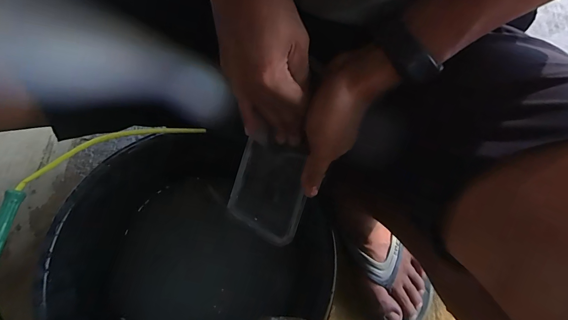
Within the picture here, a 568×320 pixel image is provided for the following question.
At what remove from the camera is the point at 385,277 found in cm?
46.3

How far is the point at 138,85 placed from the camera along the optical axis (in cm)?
42.7

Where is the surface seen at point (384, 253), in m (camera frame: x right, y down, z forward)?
(0.138, 0.128, 0.467)

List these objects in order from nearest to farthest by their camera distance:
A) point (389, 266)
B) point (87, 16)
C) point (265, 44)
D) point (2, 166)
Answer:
1. point (265, 44)
2. point (87, 16)
3. point (389, 266)
4. point (2, 166)

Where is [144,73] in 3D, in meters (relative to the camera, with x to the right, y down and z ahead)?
(-0.175, -0.108, 0.427)

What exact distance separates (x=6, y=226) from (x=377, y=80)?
0.35 metres

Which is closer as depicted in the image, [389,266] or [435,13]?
[435,13]

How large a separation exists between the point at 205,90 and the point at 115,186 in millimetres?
161

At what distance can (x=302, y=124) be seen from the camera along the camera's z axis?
1.079ft

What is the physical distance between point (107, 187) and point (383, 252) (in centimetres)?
35.6

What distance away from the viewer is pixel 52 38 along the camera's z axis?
0.38m

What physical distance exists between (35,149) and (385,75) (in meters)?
0.60

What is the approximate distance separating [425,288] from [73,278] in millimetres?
441

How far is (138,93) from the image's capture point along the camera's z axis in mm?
428

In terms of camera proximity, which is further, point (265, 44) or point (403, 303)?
point (403, 303)

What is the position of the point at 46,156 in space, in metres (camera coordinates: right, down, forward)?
(-0.406, -0.006, 0.581)

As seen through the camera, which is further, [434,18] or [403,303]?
[403,303]

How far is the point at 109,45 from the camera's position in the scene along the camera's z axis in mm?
409

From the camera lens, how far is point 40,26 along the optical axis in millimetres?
377

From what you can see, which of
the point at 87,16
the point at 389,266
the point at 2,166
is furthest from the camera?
the point at 2,166

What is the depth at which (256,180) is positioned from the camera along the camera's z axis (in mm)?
380

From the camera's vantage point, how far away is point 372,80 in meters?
0.29
